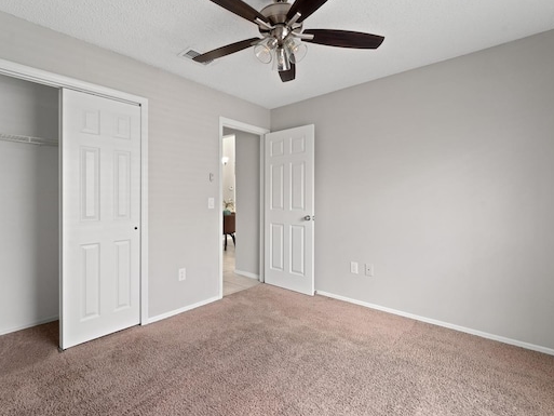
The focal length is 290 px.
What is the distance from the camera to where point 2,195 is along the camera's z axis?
8.37 ft

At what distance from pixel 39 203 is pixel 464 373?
12.7 feet

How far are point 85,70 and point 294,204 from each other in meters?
2.59

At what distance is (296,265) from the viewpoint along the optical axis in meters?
3.83

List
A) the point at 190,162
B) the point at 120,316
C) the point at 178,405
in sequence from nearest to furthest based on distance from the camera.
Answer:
the point at 178,405 → the point at 120,316 → the point at 190,162

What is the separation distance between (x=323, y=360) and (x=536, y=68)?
9.26ft

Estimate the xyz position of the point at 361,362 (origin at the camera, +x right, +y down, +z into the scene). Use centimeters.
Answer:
(62, 114, 224)

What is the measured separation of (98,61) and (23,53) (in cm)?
52

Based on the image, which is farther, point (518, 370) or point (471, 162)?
point (471, 162)

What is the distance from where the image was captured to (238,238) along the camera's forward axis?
466 cm

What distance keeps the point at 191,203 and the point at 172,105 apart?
3.45 feet

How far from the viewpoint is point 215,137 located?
134 inches

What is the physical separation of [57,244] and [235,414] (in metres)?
2.51

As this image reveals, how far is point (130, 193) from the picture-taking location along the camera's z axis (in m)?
2.68

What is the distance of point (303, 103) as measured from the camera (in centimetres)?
383

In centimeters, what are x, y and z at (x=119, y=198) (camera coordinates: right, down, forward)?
(-144, -9, 261)

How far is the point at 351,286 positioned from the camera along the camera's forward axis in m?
3.47

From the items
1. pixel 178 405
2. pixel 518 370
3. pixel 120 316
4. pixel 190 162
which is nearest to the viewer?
pixel 178 405

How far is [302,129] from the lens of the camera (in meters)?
3.68

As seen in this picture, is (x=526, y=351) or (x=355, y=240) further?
(x=355, y=240)

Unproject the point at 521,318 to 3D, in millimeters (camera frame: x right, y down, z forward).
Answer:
(1985, 892, 2504)

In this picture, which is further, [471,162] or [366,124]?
[366,124]

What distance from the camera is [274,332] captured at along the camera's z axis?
8.87ft
